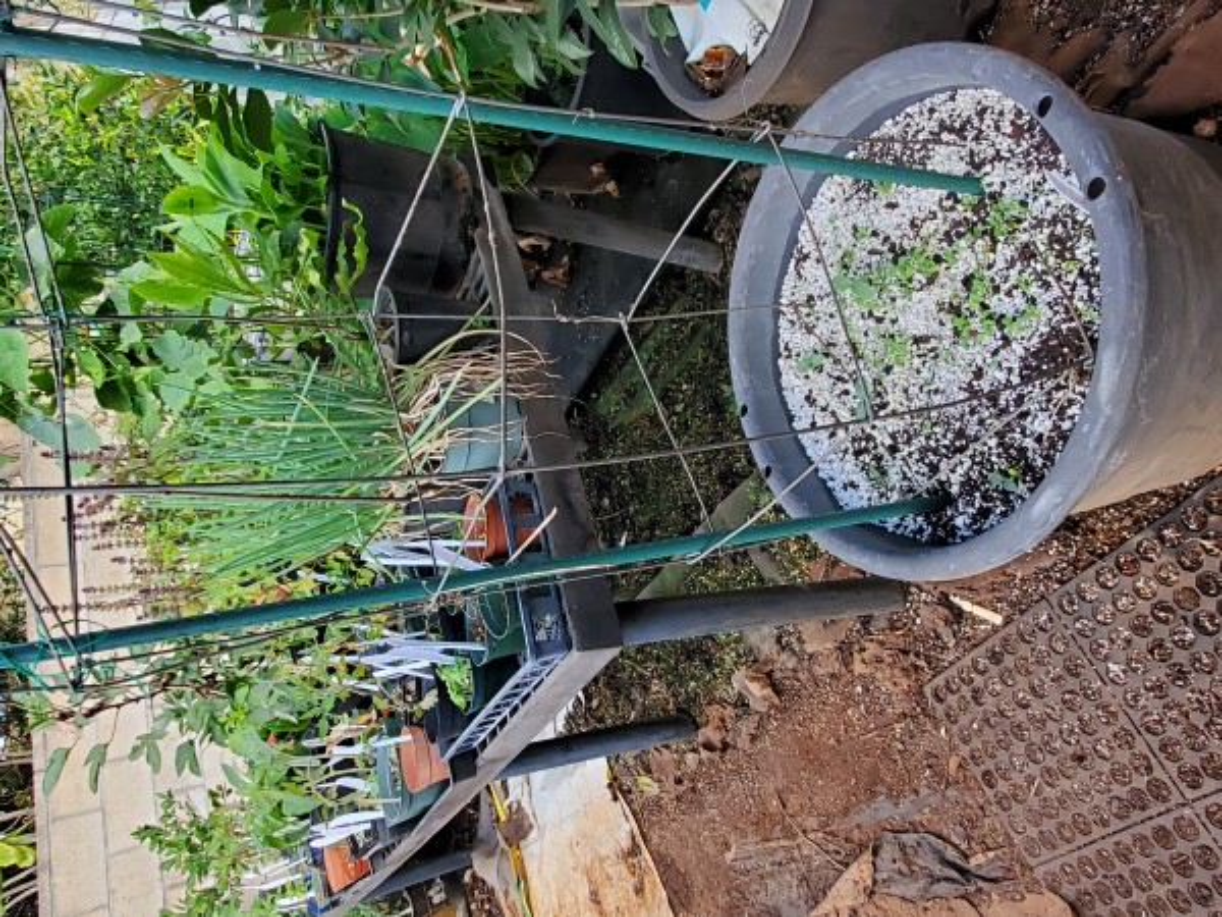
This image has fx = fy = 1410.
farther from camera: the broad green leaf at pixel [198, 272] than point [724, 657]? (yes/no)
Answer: No
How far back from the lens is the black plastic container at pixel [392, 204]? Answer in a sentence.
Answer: It's about 1.71m away.
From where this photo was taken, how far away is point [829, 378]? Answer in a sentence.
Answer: Point [829, 378] sits about 1.52m away.
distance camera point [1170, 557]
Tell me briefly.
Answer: About 1.42m.
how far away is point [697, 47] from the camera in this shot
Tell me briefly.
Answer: Depth: 1.60m.
